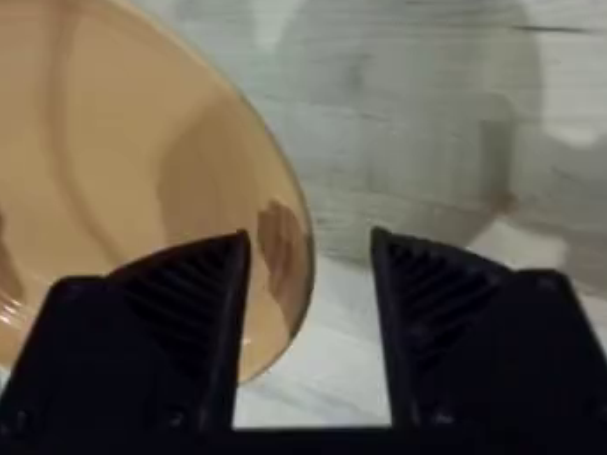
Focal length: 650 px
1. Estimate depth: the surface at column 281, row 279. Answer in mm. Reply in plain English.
The depth of the surface at column 281, row 279 is 206 mm.
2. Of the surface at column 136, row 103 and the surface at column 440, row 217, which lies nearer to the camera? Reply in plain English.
The surface at column 136, row 103 and the surface at column 440, row 217 differ in depth, and the closer of them is the surface at column 136, row 103.
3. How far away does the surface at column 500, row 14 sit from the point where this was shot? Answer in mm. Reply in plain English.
The distance between the camera and the surface at column 500, row 14 comes out to 302 mm.
